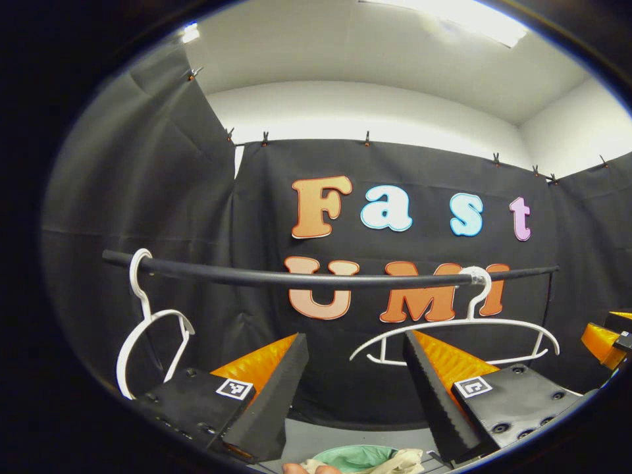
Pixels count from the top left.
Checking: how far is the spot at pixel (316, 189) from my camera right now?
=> 1.009 m.
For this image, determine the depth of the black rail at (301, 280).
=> 0.197 m.
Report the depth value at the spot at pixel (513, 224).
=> 0.764 m.
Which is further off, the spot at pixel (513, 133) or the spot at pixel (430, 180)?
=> The spot at pixel (513, 133).
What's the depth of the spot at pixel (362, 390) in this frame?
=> 0.805 m.
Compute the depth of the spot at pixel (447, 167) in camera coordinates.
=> 0.916 m.
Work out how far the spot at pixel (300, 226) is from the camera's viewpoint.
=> 0.981 m.
